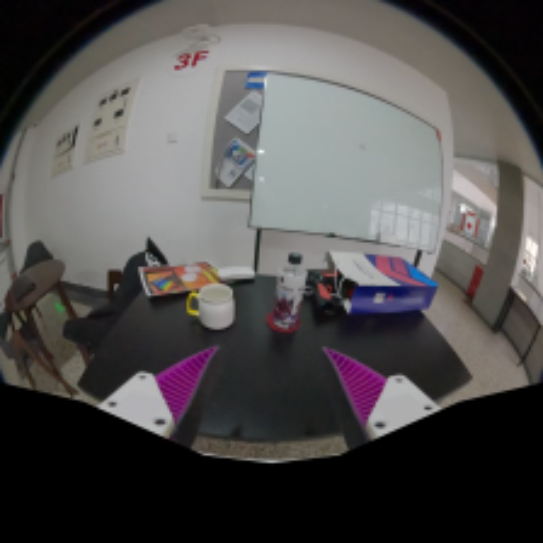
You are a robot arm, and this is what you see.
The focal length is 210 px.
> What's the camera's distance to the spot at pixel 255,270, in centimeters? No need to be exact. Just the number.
125
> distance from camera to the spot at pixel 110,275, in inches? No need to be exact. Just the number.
40
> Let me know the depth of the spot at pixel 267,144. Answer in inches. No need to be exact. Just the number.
35
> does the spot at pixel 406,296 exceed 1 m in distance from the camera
no
